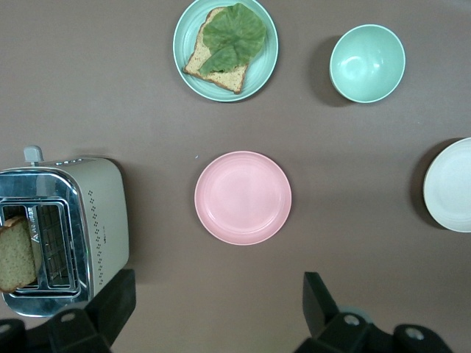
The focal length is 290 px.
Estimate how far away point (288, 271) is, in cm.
63.2
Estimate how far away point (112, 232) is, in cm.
53.1
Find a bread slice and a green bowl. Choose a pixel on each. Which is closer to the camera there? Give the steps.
Bread slice: at (15, 254), depth ≈ 42.8 cm
Green bowl: at (367, 62), depth ≈ 54.2 cm
Compare the depths: 42.8 < 54.2
Closer: bread slice
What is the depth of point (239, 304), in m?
0.648
